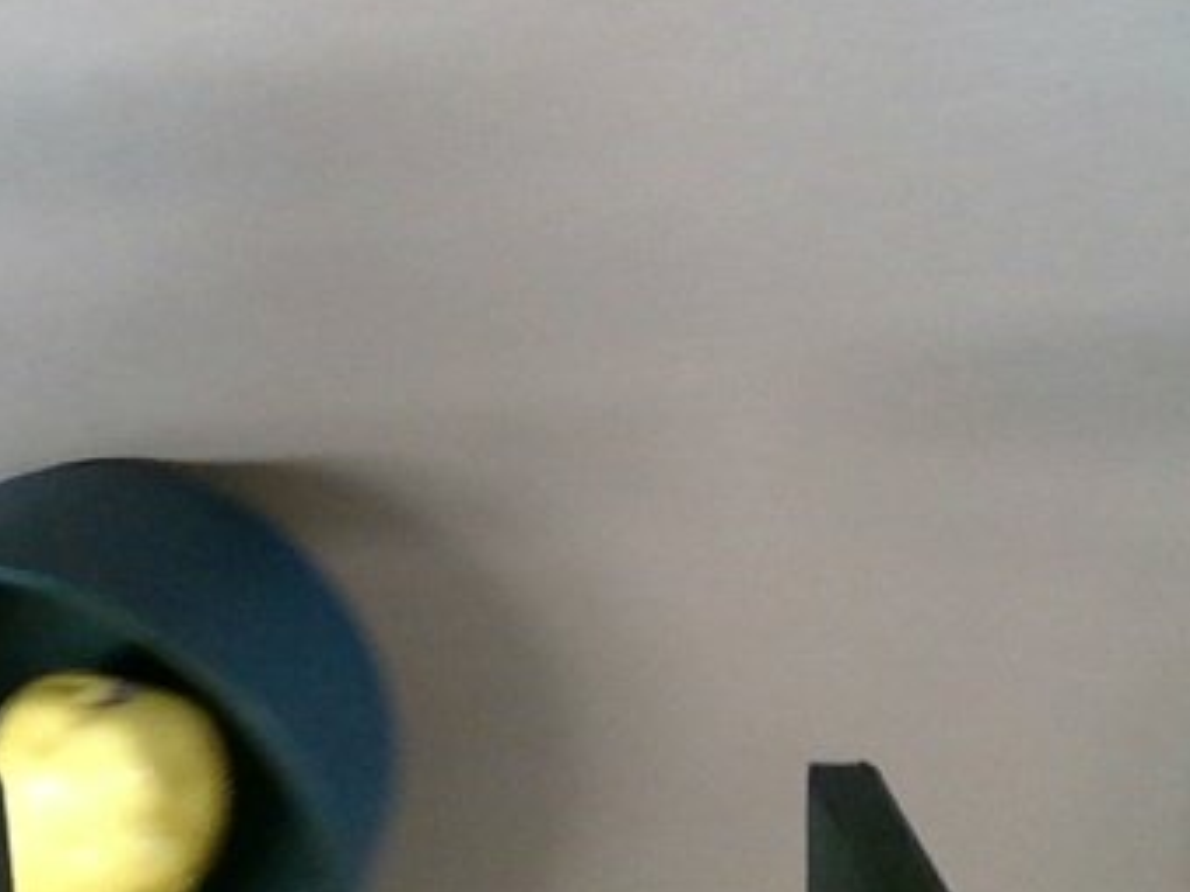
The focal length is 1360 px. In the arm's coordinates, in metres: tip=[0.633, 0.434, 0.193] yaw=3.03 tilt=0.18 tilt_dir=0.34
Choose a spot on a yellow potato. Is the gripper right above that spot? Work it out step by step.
Yellow potato: pixel (113, 771)
Where the gripper would land: (569, 380)
Gap right in the image ≈ -0.109 m
Gap up in the image ≈ -0.090 m
Image right, in the arm's axes = (cos(yaw), sin(yaw)) = (cos(3.03), sin(3.03)) = (-0.994, 0.111)
Image up, in the arm's axes = (-sin(yaw), cos(yaw)) = (-0.111, -0.994)
Move = gap right × image right + gap up × image up = -0.109 × (-0.994, 0.111) + (-0.090) × (-0.111, -0.994) = (0.118, 0.077) m
Goal = tip + move = (0.633, 0.434) + (0.118, 0.077) = (0.751, 0.511) m
Length of the move = √(0.118² + 0.077²) = 0.141 m
Lined up (within 0.02 m)? 0.141 ≥ 0.02, so no
